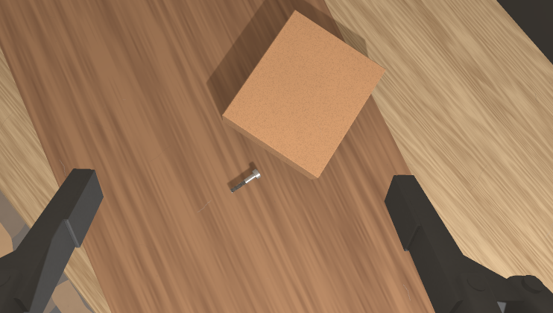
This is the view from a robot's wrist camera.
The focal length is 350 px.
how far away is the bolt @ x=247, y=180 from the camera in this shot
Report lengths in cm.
That's 34.6 centimeters.
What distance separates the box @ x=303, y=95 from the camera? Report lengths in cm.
The box @ x=303, y=95 sits about 33.6 centimeters away.
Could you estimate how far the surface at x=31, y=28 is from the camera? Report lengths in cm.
Roughly 34.4 centimeters from the viewpoint.
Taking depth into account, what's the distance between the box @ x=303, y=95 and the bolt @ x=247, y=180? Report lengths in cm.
Best guess: 9.9 centimeters.
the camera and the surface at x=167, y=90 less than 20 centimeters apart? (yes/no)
No.
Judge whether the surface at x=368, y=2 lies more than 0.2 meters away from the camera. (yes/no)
Yes.
